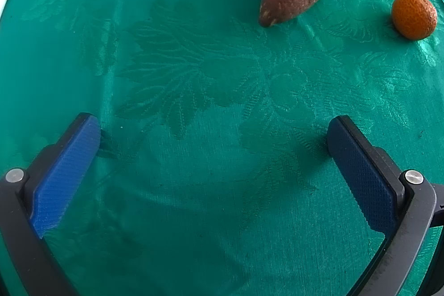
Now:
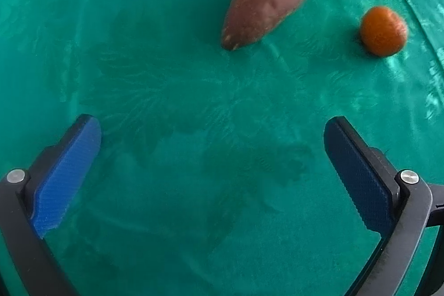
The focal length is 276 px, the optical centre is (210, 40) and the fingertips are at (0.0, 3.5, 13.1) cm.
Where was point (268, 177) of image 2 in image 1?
[304, 152]
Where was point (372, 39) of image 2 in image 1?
[403, 22]
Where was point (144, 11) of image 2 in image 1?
out of view
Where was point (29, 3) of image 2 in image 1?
out of view
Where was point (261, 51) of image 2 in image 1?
[297, 30]
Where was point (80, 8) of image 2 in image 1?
out of view
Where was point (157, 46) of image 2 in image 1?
[195, 24]
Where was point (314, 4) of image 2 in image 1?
out of view
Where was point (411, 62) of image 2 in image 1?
[442, 48]
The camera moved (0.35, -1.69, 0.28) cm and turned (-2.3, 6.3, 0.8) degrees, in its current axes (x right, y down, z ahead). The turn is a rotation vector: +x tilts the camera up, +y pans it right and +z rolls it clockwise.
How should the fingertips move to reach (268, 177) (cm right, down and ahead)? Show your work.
Same point in image 1: (304, 152)
Lens distortion: too large to triangulate
Depth ~ 10.7 cm
Right of the camera ~ 2.5 cm
Down from the camera ~ 6.0 cm
From the fingertips = (right, down, depth) - fingertips = (2.5, 6.0, 10.7) - (0.0, 3.5, 13.1) = (2.5, 2.5, -2.4) cm
Would the fingertips close on that exact spot? maybe
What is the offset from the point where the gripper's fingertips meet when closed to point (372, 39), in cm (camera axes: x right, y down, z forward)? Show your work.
Same point in image 1: (403, 22)
Lens distortion: too large to triangulate
Depth ~ 13.9 cm
Right of the camera ~ 9.3 cm
Down from the camera ~ 0.0 cm
From the fingertips = (right, down, depth) - fingertips = (9.3, 0.0, 13.9) - (0.0, 3.5, 13.1) = (9.3, -3.5, 0.8) cm
Would the fingertips close on that exact spot? no
